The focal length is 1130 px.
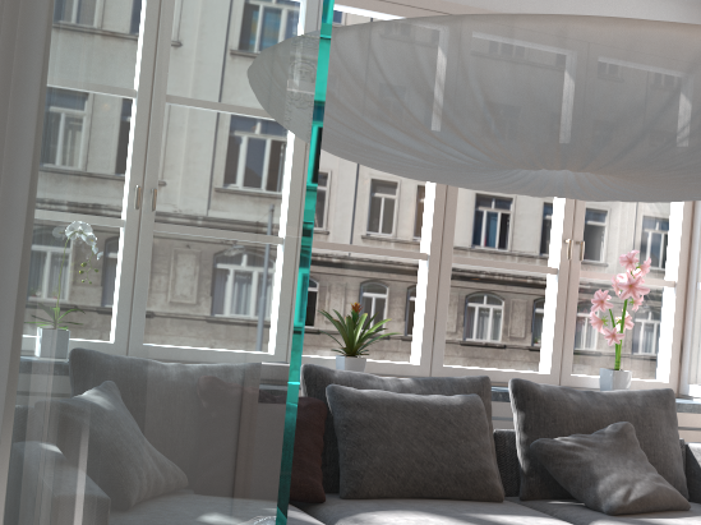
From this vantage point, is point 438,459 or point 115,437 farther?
point 438,459

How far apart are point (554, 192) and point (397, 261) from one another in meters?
51.9

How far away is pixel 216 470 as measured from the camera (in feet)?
3.08

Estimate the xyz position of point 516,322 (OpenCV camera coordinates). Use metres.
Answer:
(7.83, 2.84, 53.48)

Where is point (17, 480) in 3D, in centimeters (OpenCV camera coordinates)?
(-62, 41, 208)

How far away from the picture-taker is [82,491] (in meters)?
1.48

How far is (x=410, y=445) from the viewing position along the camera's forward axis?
4.13 metres

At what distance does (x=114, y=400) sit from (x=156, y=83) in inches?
14.9

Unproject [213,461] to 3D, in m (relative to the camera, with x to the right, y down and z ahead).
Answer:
(-0.12, 0.17, 0.95)

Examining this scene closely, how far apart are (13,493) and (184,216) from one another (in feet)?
3.95

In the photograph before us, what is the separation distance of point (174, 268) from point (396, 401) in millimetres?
3140

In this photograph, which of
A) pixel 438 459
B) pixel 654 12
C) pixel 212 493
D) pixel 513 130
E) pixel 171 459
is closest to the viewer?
pixel 212 493

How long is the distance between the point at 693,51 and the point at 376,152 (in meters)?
0.80

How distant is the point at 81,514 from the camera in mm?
1472

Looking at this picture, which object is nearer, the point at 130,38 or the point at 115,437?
the point at 115,437

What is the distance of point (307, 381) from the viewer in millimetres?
4270

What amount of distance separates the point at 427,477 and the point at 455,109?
2.26m

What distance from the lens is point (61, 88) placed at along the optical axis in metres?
2.03

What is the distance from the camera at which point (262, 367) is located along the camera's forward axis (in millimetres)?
856

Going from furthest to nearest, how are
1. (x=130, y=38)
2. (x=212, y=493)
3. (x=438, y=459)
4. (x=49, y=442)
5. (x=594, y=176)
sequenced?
(x=438, y=459) > (x=594, y=176) > (x=49, y=442) > (x=130, y=38) > (x=212, y=493)

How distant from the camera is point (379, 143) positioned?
244cm

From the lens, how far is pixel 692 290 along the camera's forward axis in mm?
5624
